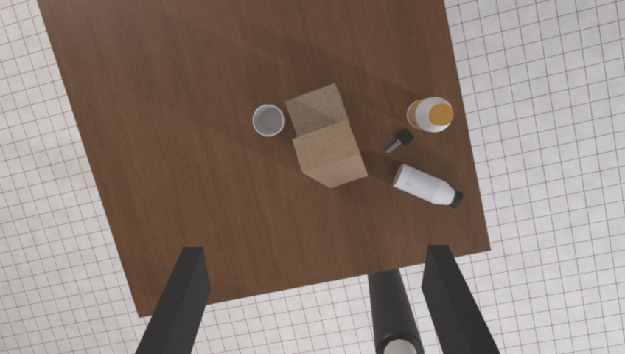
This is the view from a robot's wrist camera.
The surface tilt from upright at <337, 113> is 90°.
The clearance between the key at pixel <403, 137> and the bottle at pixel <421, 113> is 0.3 in.
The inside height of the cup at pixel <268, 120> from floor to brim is 1.5 in.
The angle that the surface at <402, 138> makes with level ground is 1°.
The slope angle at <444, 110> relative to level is 0°.
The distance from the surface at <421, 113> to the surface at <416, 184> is 5.4 in.
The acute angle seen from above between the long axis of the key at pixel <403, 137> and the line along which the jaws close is 40°.
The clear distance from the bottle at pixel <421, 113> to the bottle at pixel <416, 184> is 2.5 in.
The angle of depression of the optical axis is 79°.
